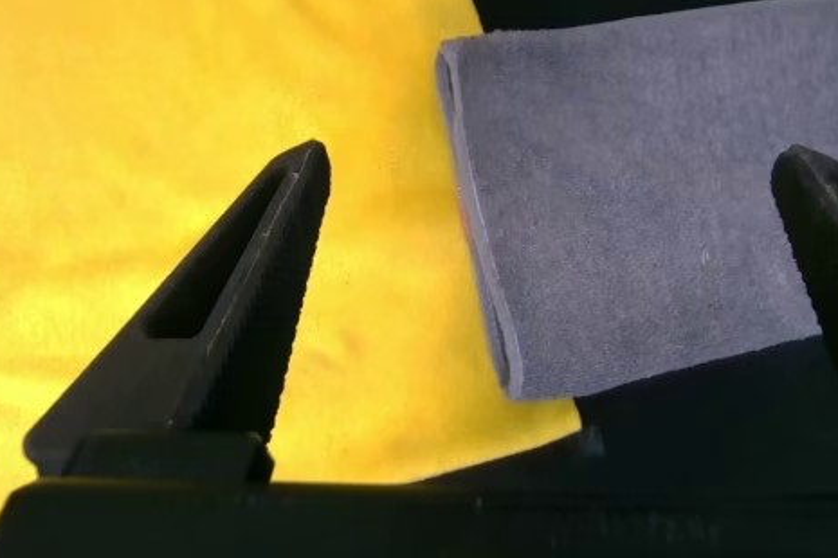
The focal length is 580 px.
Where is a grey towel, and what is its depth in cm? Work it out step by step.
Position in the image: (624, 119)
Edge pixels: (720, 7), (787, 339)
Apparent span = √((787 - 720)² + (339 - 7)²) = 339 px
Actual span ≈ 18.2 cm
Depth = focal length · actual span / apparent span = 580 · 18.2 / 339 = 31.1 cm
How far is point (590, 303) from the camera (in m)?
0.28
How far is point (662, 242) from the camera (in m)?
0.29
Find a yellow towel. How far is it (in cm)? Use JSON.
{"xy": [130, 69], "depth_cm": 25.5}
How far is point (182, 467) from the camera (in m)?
0.07
